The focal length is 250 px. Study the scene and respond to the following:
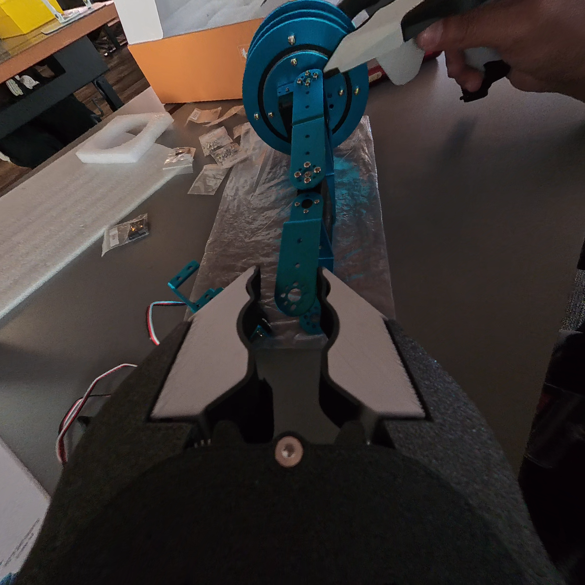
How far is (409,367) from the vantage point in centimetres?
7.5

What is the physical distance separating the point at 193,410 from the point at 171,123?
1.686 feet

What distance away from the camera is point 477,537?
4.1 cm

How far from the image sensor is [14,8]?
0.898 m

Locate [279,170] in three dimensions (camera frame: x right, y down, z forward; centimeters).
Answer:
(-1.5, -14.6, 29.3)

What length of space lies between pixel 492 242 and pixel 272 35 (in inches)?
9.42

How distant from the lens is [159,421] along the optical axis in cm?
6.1

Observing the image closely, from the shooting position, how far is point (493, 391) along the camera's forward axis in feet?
0.482

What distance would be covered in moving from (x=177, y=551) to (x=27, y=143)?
1.942 m

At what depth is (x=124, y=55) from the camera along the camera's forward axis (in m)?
3.319

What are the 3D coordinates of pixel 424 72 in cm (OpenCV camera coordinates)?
(18.0, -30.0, 33.4)

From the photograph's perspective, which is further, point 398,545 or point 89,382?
point 89,382

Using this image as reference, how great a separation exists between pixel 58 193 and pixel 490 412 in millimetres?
570

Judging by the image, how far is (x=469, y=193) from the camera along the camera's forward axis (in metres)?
0.221

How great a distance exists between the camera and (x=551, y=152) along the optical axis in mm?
224

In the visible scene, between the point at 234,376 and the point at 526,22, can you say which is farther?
the point at 526,22

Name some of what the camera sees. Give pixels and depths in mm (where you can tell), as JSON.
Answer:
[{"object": "dark desk", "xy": [474, 221], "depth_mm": 206}, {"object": "clear plastic bag", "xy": [253, 202]}]

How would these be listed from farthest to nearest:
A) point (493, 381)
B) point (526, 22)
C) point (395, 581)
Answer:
point (526, 22) → point (493, 381) → point (395, 581)
